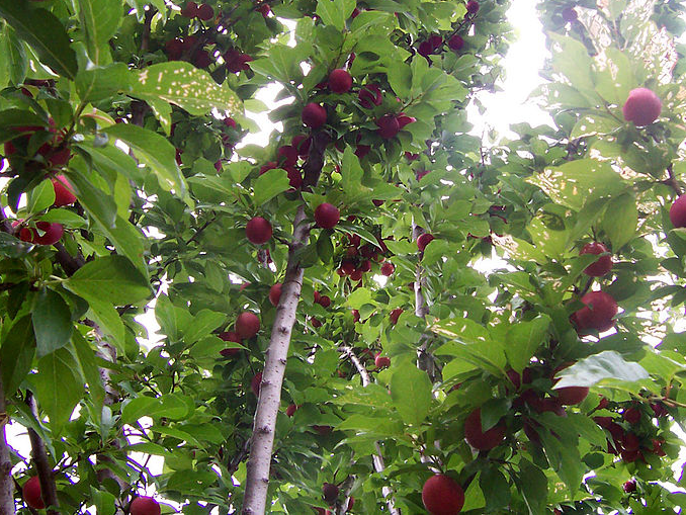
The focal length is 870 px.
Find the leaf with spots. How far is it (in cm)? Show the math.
Pixel: (184, 88)
Endpoints: (133, 76), (241, 102)
Size in the image = sqrt((241 - 133)^2 + (102 - 76)^2) = 111 px
Actual size ≈ 7.7 cm
Distance from the camera = focal length * actual size / size in the image = 870 * 7.7 / 111 = 60.4 cm
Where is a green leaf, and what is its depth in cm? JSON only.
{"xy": [95, 6], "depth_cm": 56.6}
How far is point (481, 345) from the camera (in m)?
0.780
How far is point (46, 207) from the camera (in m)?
0.708
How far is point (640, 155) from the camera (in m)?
0.787
